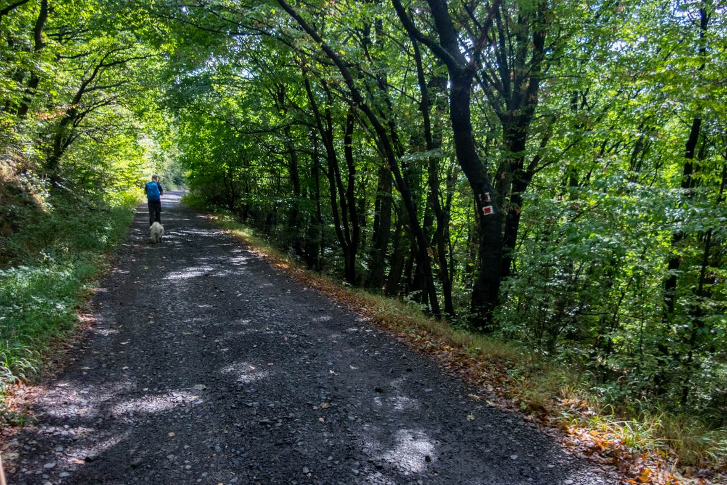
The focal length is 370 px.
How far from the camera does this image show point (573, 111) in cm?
900

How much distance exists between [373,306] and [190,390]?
4285 millimetres

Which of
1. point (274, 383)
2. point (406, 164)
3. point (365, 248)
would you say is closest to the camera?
point (274, 383)

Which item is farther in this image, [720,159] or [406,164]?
[406,164]

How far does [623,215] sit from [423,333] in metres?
3.61

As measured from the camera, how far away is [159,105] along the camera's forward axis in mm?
12859

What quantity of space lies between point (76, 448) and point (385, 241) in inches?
423

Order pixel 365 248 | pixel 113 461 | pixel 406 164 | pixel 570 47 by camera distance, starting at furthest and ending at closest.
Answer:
1. pixel 365 248
2. pixel 406 164
3. pixel 570 47
4. pixel 113 461

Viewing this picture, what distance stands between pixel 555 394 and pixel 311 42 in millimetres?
8296

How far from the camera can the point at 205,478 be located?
299 cm

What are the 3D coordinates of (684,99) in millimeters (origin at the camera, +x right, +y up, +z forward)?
(5478, 2444, 6281)

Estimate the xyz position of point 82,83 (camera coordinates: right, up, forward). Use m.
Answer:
(-9.45, 5.35, 12.36)

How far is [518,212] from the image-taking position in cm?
788

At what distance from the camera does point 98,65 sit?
12.4 m

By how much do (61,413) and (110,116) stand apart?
1411cm

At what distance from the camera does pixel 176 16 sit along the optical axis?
8336 millimetres

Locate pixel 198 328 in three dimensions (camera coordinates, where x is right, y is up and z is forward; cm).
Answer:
(-276, -144, 617)

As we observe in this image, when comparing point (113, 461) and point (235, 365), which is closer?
point (113, 461)

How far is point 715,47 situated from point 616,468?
25.5 feet

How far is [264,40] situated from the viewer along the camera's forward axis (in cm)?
902

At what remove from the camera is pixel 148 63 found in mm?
14031

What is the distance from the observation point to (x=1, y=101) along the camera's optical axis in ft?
27.4

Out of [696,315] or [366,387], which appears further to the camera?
[696,315]
